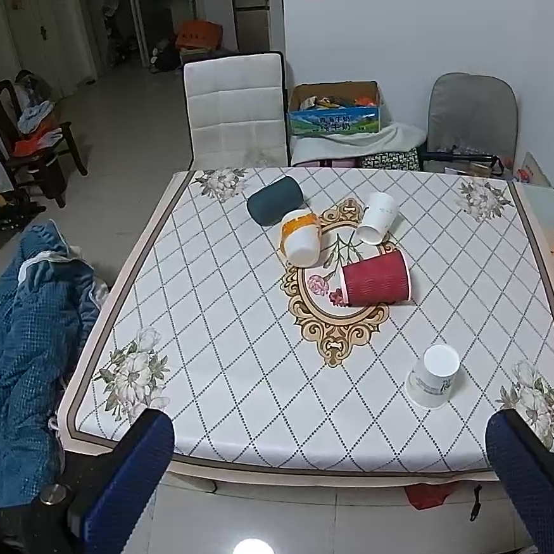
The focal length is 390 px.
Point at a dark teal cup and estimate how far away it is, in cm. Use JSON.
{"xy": [275, 199], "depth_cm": 77.9}
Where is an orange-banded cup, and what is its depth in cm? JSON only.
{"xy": [298, 237], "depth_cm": 69.5}
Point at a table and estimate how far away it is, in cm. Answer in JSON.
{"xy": [211, 413], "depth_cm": 55.0}
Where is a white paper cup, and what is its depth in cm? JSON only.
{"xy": [434, 385], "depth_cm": 51.2}
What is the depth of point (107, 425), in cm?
52.5
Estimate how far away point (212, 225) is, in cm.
81.2
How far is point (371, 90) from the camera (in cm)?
141.3
